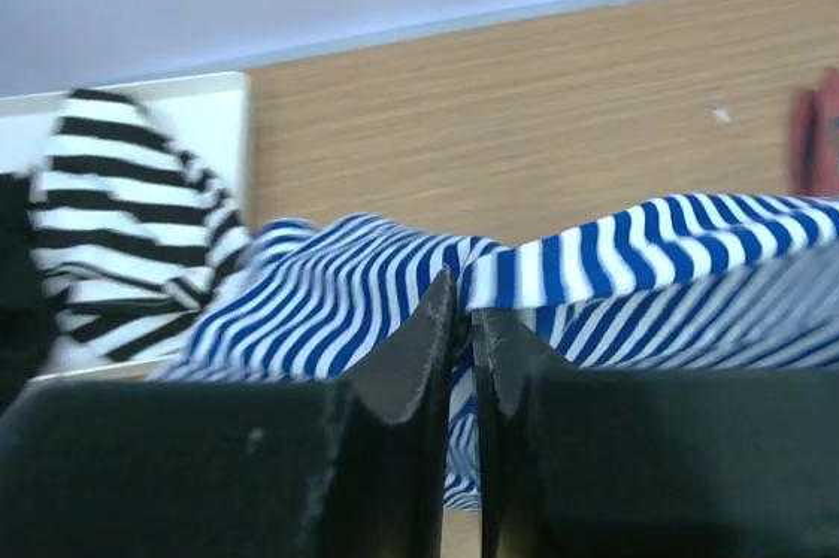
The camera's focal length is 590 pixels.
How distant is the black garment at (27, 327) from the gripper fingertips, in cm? 43.1 centimetres
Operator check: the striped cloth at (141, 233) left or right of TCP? left
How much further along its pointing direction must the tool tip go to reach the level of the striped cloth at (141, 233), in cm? 22.1 centimetres
